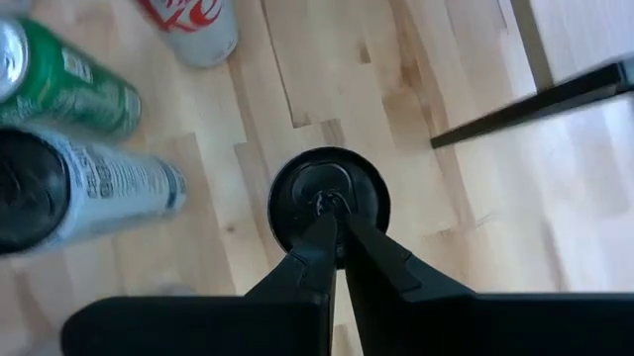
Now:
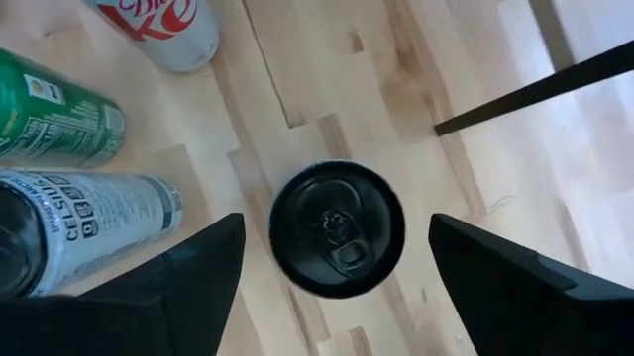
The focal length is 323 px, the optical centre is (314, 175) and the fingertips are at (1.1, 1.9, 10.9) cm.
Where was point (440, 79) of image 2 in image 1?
[439, 96]
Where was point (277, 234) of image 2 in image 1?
[274, 206]
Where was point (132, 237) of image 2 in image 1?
[139, 208]
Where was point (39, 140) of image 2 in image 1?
[67, 113]
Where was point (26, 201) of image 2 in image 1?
[58, 156]
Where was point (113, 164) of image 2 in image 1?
[126, 145]
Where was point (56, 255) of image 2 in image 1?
[77, 208]
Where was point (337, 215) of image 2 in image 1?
[330, 195]
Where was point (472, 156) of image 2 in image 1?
[464, 171]
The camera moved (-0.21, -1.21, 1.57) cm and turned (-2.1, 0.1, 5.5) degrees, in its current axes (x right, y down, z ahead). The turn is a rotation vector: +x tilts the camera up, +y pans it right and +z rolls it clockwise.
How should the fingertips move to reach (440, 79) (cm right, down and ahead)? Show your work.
Same point in image 1: (439, 96)
Lens distortion: small
Without the rotation = (439, 96) rotated by (2.1, -0.1, -5.5) degrees = (431, 72)
Parallax in x = 431 - 440 = -9 px, too small to triangulate
Depth ≈ 29.0 cm
Right of the camera = (x - centre x) * depth / focal length = (440 - 314) * 29.0 / 323 = 11.3 cm
Down from the camera = (y - centre y) * depth / focal length = (79 - 175) * 29.0 / 323 = -8.6 cm
Offset = (right, down, depth) - fingertips = (11.3, -8.6, 29.0) - (1.1, 1.9, 10.9) = (10.2, -10.5, 18.1) cm
If I closed now, would that point be between the fingertips? no
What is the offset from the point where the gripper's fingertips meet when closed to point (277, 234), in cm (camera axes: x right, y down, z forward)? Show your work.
Same point in image 1: (274, 206)
Lens distortion: small
Without the rotation = (274, 206) rotated by (2.1, -0.1, -5.5) degrees = (276, 198)
Parallax in y = 198 - 234 = -36 px
Pixels from centre = 198 - 175 = 23 px
Depth = (focal length * move down - pixels from centre * move ahead) / parallax = (323 * (-1.21) - 23 * 1.57) / (-36) = (-390.83 - 36.11) / (-36) = -426.94 / (-36) = 11.9 cm
Right of the camera = (x - centre x) * depth / focal length = (277 - 314) * 11.9 / 323 = -1.4 cm
Down from the camera = (y - centre y) * depth / focal length = (234 - 175) * 11.9 / 323 = 2.2 cm
Offset = (right, down, depth) - fingertips = (-1.4, 2.2, 11.9) - (1.1, 1.9, 10.9) = (-2.5, 0.3, 1.0) cm
If I closed now, would that point be between the fingertips? maybe
